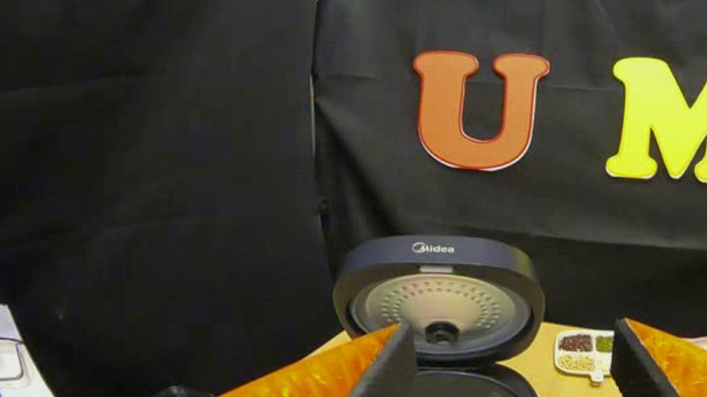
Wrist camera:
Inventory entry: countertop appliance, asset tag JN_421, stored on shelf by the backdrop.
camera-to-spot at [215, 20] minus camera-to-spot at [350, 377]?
about 75.0 cm

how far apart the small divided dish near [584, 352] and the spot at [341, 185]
about 74.2 cm

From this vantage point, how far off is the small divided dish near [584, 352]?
about 64.9 cm

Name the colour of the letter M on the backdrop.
Bright yellow

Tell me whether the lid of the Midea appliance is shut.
No, the lid is standing open.

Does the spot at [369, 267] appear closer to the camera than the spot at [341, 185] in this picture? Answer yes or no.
yes

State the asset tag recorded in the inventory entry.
The recorded asset tag is JN_421.

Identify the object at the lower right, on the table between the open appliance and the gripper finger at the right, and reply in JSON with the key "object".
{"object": "small white divided dish"}

